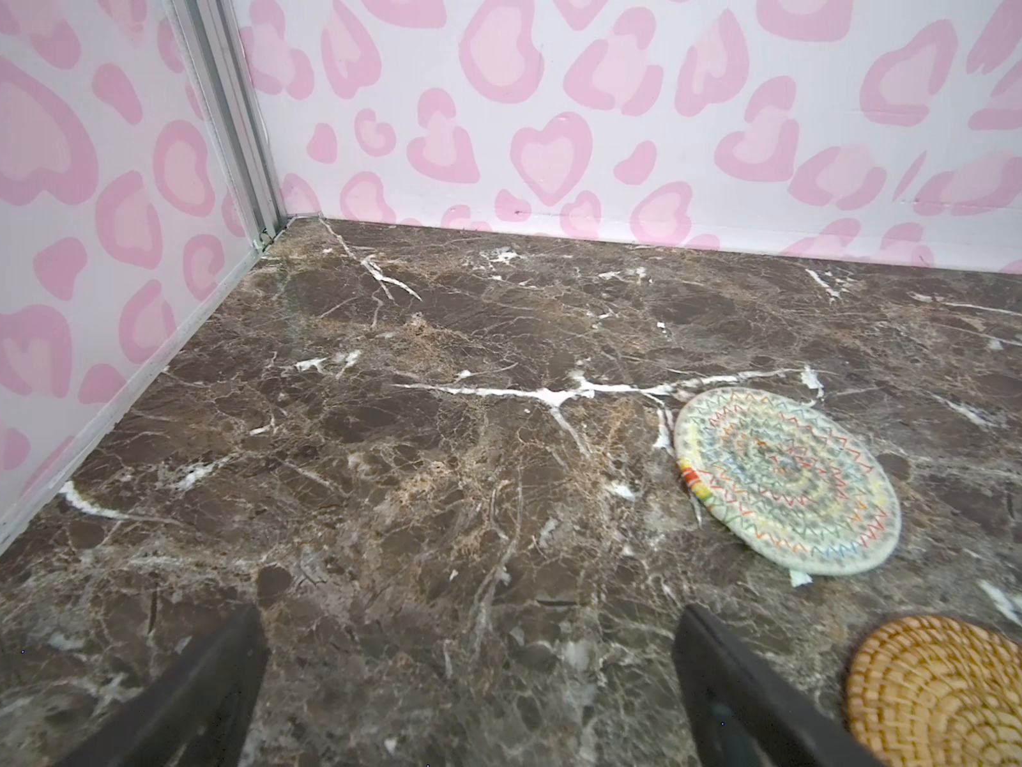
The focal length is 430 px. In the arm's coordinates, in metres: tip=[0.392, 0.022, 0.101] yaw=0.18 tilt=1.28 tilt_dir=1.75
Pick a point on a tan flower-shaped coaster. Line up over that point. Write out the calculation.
Tan flower-shaped coaster: at (956, 696)
Where the gripper would land: (458, 727)
Offset right in the picture ≈ 0.187 m
Offset up in the picture ≈ 0.007 m
Picture right, in the arm's axes = (cos(yaw), sin(yaw)) = (cos(0.18), sin(0.18)) = (0.984, 0.179)
Picture up, in the arm's axes = (-sin(yaw), cos(yaw)) = (-0.179, 0.984)
Move = offset right × picture right + offset up × picture up = 0.187 × (0.984, 0.179) + 0.007 × (-0.179, 0.984) = (0.183, 0.040) m
Target = tip + move = (0.392, 0.022) + (0.183, 0.040) = (0.575, 0.062) m
Distance to move = √(0.183² + 0.040²) = 0.187 m
Lined up before moving (within 0.02 m)? 0.187 ≥ 0.02, so no
